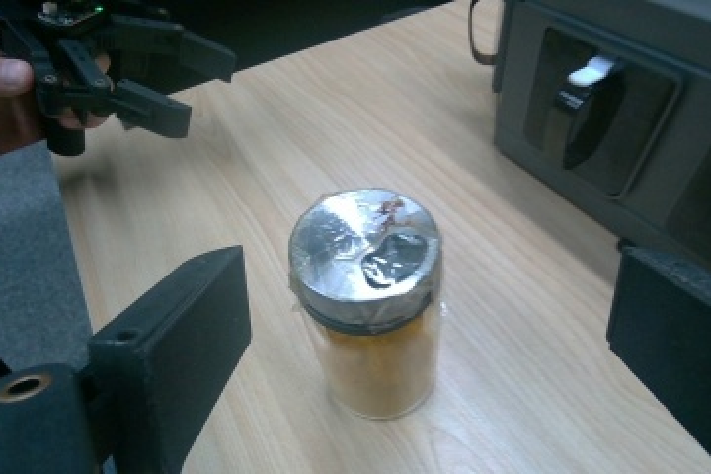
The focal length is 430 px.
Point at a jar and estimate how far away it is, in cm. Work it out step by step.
Pixel: (366, 236)
Edge pixels: (301, 304), (439, 304)
Size in pixels = 439 − 301 = 138 px
Physical size ≈ 5.2 cm
Depth = focal length × physical size ÷ size in pixels = 430 × 5.2 ÷ 138 = 16.2 cm
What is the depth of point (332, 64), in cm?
47.2
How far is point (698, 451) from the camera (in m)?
0.19
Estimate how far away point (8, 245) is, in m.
1.12
